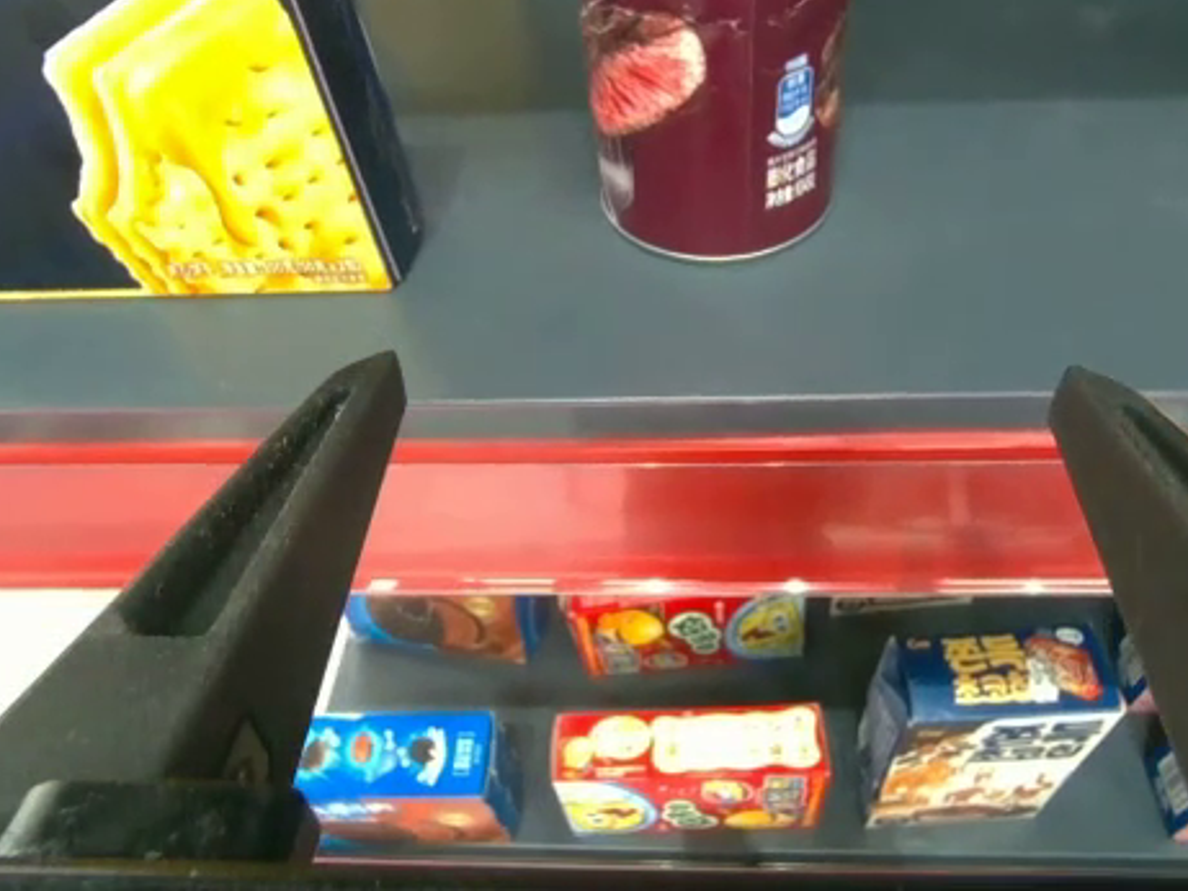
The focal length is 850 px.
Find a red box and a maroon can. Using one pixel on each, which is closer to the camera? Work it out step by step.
Red box: at (691, 766), depth ≈ 45.4 cm
Maroon can: at (715, 37), depth ≈ 18.8 cm
Comparison: 18.8 < 45.4
Closer: maroon can
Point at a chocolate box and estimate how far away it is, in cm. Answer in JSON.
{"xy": [119, 130], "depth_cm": 19.9}
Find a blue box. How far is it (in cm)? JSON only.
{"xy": [405, 776], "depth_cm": 45.0}
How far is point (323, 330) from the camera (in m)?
0.226
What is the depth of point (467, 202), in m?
0.256
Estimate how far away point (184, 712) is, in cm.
7.0
